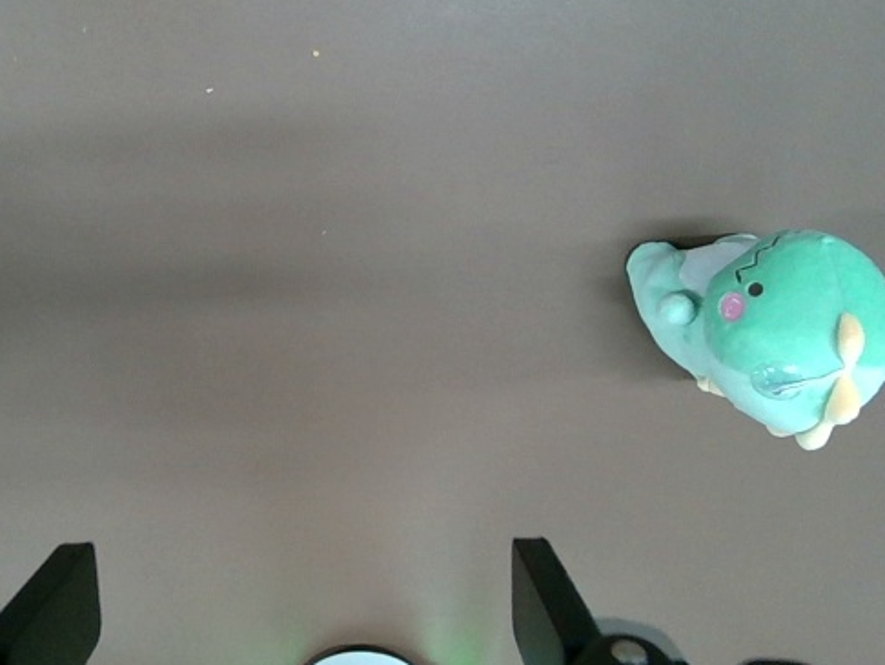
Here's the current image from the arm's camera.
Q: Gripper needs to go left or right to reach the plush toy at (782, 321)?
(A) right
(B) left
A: A
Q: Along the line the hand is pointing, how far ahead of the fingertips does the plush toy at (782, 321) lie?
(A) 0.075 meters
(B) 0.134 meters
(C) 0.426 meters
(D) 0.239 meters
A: D
